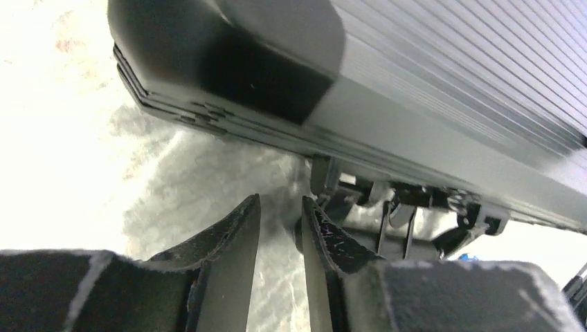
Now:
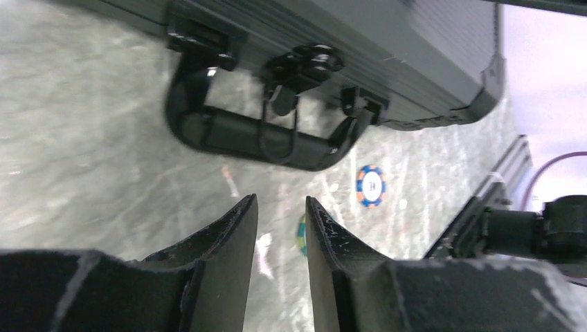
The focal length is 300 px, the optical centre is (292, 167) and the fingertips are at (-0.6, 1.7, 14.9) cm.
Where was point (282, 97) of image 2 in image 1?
[401, 212]
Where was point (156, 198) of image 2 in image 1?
[275, 300]
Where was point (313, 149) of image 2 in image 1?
[423, 254]
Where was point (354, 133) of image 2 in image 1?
[465, 242]
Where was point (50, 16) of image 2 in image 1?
[213, 145]
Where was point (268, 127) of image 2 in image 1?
[385, 240]
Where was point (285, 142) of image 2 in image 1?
[397, 252]
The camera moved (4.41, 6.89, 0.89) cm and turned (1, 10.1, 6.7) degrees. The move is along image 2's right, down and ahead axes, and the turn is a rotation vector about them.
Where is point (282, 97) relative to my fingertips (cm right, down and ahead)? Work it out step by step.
Same point in image 1: (401, 212)
Lens distortion: small
Corrected for the turn = (401, 212) rotated by (-1, -10.1, -6.7) degrees = (349, 206)
Parallax in y = 206 - 97 = 109 px
Pixels from centre = 206 - 167 = 39 px
Depth = (focal length · move down - pixels from centre · move ahead) / parallax = (300 · 6.89 - 39 · 0.89) / 109 = (2067 - 34.71) / 109 = 2032.29 / 109 = 18.6 cm
Right of the camera = (x - centre x) · depth / focal length = (282 - 292) · 18.6 / 300 = -0.6 cm
Down from the camera = (y - centre y) · depth / focal length = (97 - 167) · 18.6 / 300 = -4.3 cm
Offset = (right, down, depth) - fingertips = (-0.6, -4.3, 18.6) - (-0.6, 1.7, 14.9) = (0.0, -6.0, 3.7) cm
Between the fingers? no
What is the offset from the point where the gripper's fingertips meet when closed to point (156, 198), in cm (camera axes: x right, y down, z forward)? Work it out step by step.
Same point in image 1: (275, 300)
Lens distortion: small
Corrected for the turn = (275, 300) rotated by (-1, -10.1, -6.7) degrees = (237, 314)
Parallax in y = 314 - 198 = 116 px
Pixels from centre = 314 - 167 = 147 px
Depth = (focal length · move down - pixels from centre · move ahead) / parallax = (300 · 6.89 - 147 · 0.89) / 116 = (2067 - 130.83) / 116 = 1936.17 / 116 = 16.7 cm
Right of the camera = (x - centre x) · depth / focal length = (156 - 292) · 16.7 / 300 = -7.6 cm
Down from the camera = (y - centre y) · depth / focal length = (198 - 167) · 16.7 / 300 = 1.7 cm
Offset = (right, down, depth) - fingertips = (-7.6, 1.7, 16.7) - (-0.6, 1.7, 14.9) = (-7.0, 0.0, 1.8) cm
Between the fingers? no
